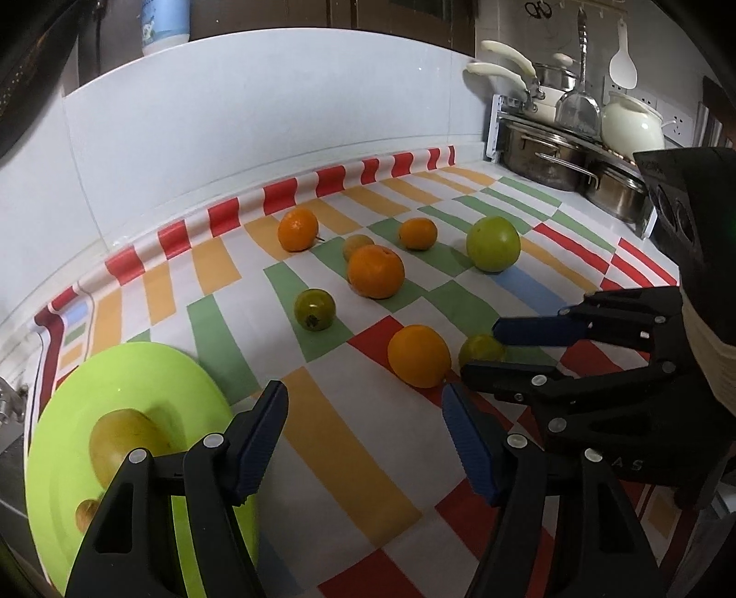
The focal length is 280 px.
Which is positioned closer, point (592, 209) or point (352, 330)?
point (352, 330)

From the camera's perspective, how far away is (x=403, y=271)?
203 mm

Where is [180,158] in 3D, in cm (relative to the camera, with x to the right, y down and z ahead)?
(-20.6, -17.3, 23.1)

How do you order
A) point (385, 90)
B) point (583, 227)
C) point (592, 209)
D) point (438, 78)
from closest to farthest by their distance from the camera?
1. point (583, 227)
2. point (385, 90)
3. point (438, 78)
4. point (592, 209)

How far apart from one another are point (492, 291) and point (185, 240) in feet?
1.064

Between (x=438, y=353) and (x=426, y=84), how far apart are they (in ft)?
1.538

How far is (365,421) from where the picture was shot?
14.4 centimetres

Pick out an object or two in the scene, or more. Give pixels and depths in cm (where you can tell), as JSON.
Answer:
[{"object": "plate", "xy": [152, 368], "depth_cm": 14.6}, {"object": "pots", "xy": [543, 153], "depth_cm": 40.1}, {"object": "yellowish fruit", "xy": [122, 436]}]

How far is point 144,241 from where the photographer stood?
0.771 feet

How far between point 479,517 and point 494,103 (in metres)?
0.671

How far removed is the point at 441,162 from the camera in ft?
1.510

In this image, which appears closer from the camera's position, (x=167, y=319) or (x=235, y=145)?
(x=167, y=319)

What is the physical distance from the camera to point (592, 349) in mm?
167

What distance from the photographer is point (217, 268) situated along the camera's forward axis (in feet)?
0.815

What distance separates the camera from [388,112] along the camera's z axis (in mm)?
359

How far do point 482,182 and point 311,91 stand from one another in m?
0.299

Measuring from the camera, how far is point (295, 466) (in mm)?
125

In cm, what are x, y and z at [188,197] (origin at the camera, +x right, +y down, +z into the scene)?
(-20.7, -13.5, 26.5)
